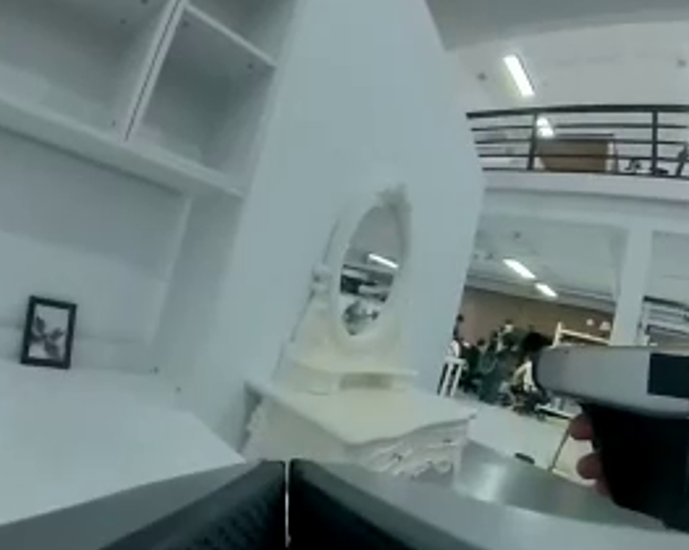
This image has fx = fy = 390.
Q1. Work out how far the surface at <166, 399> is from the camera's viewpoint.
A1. 88 centimeters

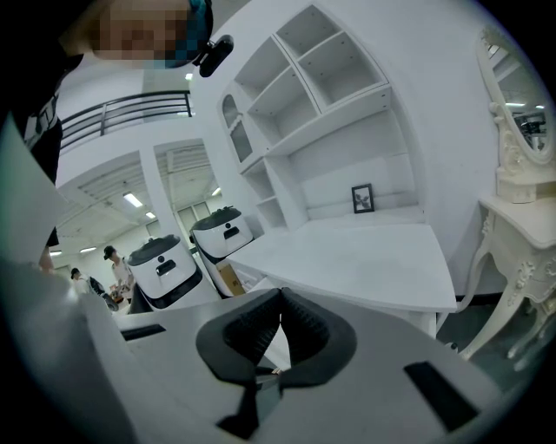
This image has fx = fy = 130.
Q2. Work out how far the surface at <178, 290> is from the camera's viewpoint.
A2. 92 centimeters

